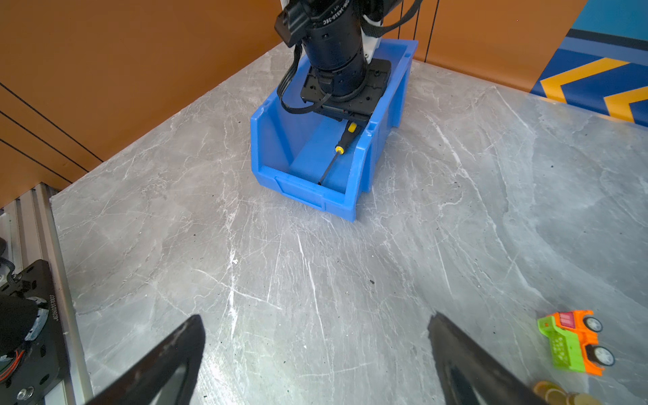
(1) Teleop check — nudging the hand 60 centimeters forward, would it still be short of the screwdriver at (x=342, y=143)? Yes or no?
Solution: no
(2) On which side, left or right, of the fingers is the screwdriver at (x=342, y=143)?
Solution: right
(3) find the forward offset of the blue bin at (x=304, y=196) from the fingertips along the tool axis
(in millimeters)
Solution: 207 millimeters
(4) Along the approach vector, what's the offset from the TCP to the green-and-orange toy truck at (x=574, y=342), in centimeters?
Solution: 5.6 centimeters
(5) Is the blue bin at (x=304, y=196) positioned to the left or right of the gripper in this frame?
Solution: left
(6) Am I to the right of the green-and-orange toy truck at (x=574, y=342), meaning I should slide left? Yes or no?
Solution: no
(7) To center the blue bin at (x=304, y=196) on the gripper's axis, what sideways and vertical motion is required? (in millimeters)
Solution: left by 13 millimeters, down by 48 millimeters
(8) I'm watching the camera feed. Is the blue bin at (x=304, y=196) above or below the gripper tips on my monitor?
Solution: above
